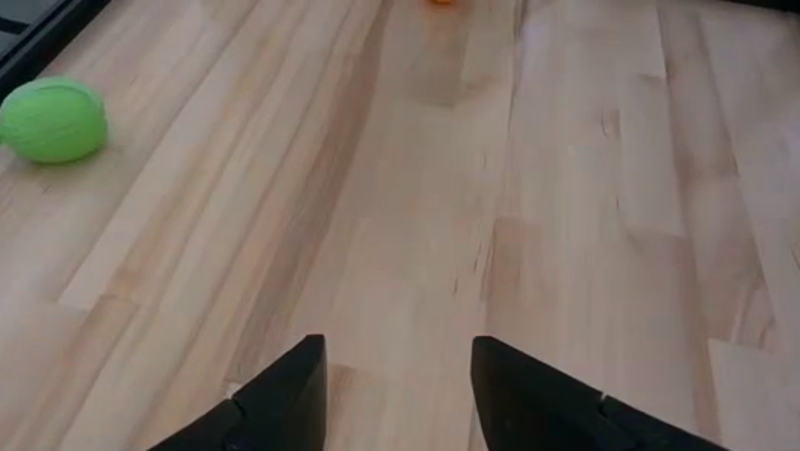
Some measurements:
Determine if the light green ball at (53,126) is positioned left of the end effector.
yes

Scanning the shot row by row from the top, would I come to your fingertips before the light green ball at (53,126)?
no

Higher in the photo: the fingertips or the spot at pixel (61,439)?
the fingertips

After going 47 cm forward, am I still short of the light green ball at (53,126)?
no

